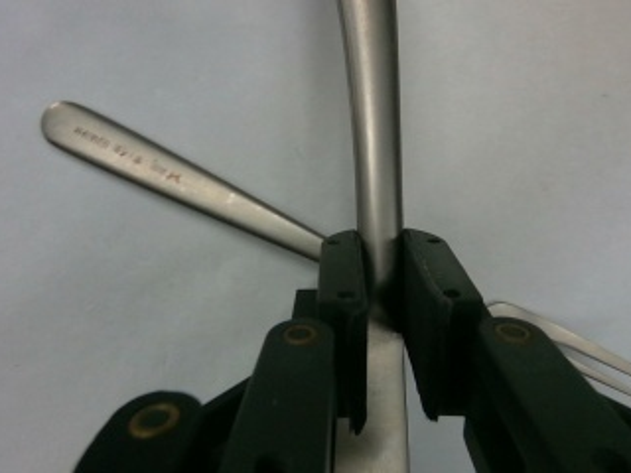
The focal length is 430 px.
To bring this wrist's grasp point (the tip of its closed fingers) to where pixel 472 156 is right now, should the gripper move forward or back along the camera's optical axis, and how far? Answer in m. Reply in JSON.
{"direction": "forward", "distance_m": 0.018}

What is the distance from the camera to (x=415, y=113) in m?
0.129

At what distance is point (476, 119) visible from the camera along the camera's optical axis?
131mm

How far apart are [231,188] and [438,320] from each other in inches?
2.92

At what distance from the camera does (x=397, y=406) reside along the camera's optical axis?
0.315ft

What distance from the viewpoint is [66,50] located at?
119mm

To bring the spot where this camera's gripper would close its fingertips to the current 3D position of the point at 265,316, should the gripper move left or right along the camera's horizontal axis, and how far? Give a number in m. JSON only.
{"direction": "left", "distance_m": 0.032}

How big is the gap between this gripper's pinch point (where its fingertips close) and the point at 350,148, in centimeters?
3.7

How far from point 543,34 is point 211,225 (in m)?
0.120

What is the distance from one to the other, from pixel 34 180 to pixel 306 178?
7.3 centimetres

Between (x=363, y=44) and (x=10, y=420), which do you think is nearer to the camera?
(x=363, y=44)

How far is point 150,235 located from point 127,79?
1.70 inches

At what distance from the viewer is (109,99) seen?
0.120m

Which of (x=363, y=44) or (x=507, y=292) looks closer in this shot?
(x=363, y=44)

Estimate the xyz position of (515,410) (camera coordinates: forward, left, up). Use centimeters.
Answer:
(5.1, -2.5, -2.2)

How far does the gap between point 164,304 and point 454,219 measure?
0.089 m

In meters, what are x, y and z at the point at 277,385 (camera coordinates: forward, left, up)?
(0.057, 0.005, -0.020)

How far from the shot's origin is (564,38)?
0.133 m

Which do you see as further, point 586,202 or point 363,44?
point 586,202

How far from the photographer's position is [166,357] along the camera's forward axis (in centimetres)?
12.2

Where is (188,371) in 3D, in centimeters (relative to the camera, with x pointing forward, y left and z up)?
(12.3, 3.6, -3.8)

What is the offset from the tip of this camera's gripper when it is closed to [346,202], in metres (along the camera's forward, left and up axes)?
(0.014, 0.008, 0.018)

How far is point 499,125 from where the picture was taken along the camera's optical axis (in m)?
0.131

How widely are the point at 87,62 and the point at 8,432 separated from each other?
101mm

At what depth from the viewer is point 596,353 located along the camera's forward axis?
135 mm
